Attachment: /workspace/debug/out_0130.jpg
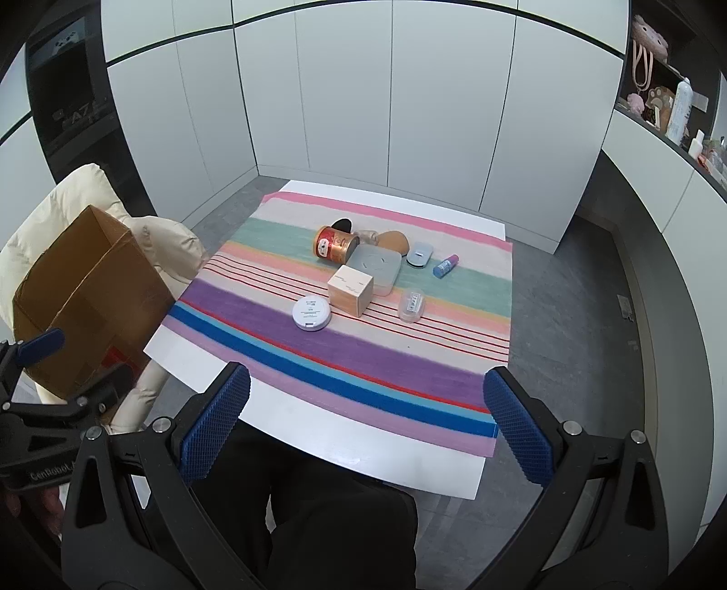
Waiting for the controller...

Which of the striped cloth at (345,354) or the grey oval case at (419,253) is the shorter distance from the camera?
Closer: the striped cloth

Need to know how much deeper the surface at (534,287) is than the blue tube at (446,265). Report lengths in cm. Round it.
Around 58 centimetres deeper.

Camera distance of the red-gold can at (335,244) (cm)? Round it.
Around 44 centimetres.

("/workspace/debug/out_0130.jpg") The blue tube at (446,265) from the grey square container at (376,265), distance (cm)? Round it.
~12 centimetres

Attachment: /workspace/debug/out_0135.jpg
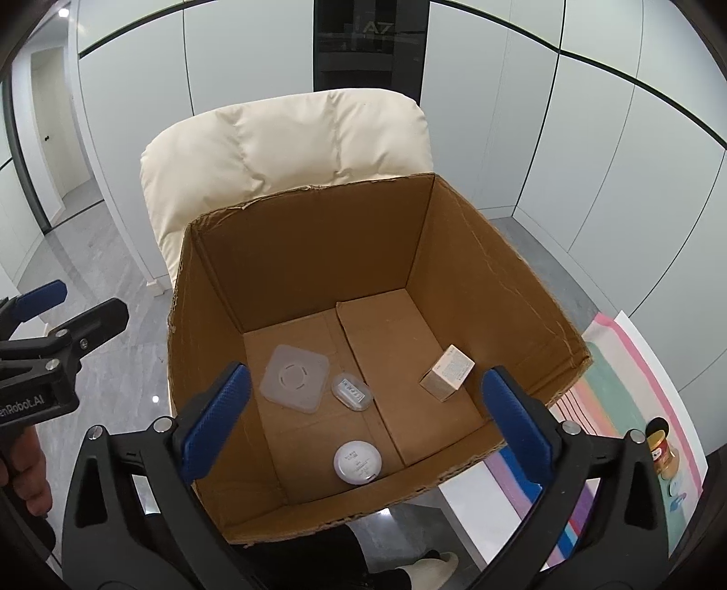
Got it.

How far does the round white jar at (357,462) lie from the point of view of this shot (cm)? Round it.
27 centimetres.

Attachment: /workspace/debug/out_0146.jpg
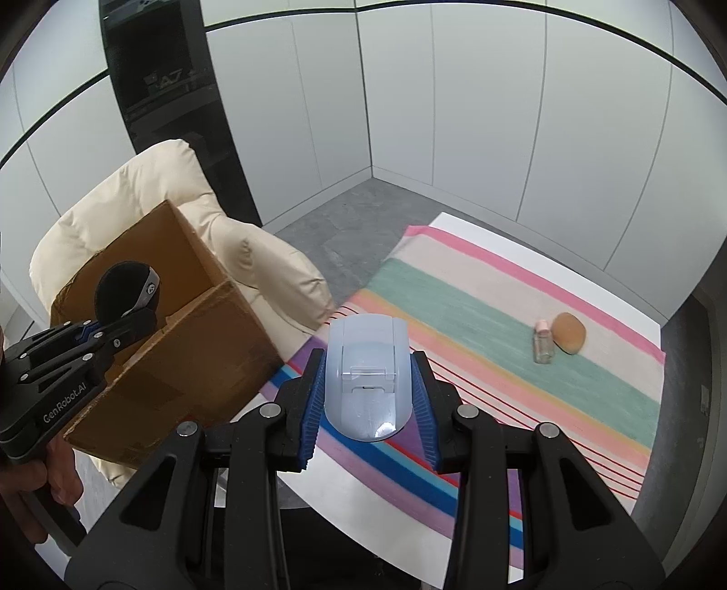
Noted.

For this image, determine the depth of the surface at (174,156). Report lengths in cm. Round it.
It's roughly 46 centimetres from the lens.

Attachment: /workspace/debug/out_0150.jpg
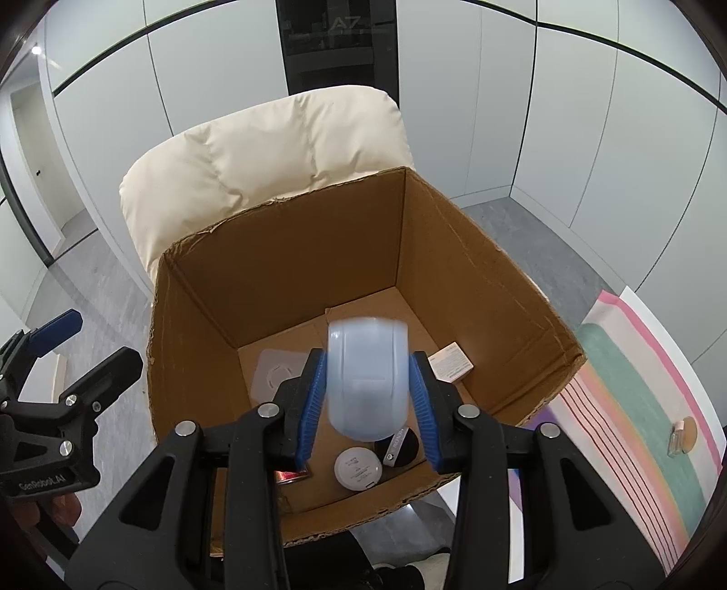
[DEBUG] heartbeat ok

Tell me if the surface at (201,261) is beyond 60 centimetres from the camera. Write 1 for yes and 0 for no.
0

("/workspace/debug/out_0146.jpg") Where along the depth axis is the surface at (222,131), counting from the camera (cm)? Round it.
Its depth is about 86 centimetres.

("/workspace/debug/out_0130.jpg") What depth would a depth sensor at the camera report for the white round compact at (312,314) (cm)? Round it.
The camera is 40 centimetres from the white round compact at (312,314).

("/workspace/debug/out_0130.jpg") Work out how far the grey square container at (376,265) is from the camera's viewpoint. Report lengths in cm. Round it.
Its depth is about 44 centimetres.

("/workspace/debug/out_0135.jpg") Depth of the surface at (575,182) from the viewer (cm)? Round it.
97 centimetres or so.

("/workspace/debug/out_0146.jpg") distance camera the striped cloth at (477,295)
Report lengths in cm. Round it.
That's 41 centimetres.

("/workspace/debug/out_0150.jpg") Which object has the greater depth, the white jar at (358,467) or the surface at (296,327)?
The surface at (296,327) is the more distant one.

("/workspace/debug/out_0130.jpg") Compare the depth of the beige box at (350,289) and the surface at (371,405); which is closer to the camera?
I'd say the surface at (371,405).

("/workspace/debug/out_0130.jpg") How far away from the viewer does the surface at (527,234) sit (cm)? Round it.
Its depth is about 117 centimetres.

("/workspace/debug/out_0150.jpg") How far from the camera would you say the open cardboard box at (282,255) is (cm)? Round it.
The open cardboard box at (282,255) sits about 31 centimetres away.

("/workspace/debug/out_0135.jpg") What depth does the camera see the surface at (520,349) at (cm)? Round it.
About 25 centimetres.

